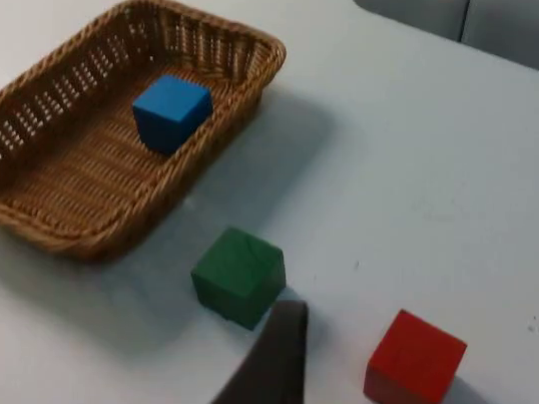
If someone looks at a mirrored copy of this photo, which side, right or left, should they search for the basket located at x=76, y=185?
right

If the red cube located at x=413, y=364 and the blue cube located at x=174, y=105 are sorted by x with reverse=False, which ends up last, the blue cube located at x=174, y=105 or the red cube located at x=413, y=364?
the red cube

If you listed the objects in the order a Hebrew reader scans a line, which comes last, the red cube located at x=413, y=364 or the green cube located at x=239, y=276?
the green cube

